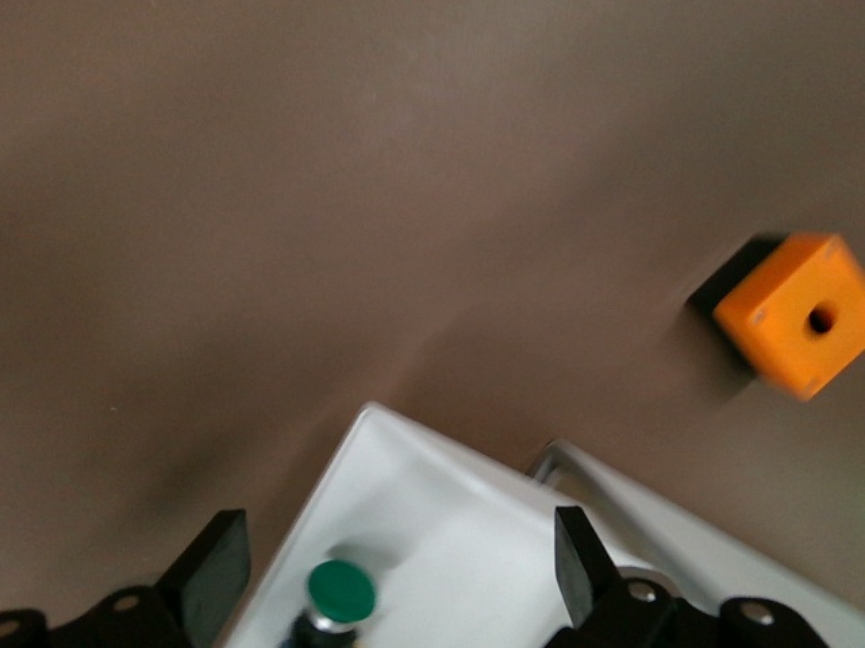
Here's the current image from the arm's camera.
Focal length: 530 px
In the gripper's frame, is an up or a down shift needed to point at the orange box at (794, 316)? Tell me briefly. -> It's up in the gripper's frame.
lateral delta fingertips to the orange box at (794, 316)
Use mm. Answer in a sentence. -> The arm's lateral step to align the jaws with the orange box at (794, 316) is 236 mm right.
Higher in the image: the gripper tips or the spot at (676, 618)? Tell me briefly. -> The gripper tips are higher in the image.
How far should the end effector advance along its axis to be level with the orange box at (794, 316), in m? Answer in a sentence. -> The orange box at (794, 316) lies ahead of the gripper tips, along the gripper axis, by 0.164 m.
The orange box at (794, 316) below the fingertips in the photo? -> No.
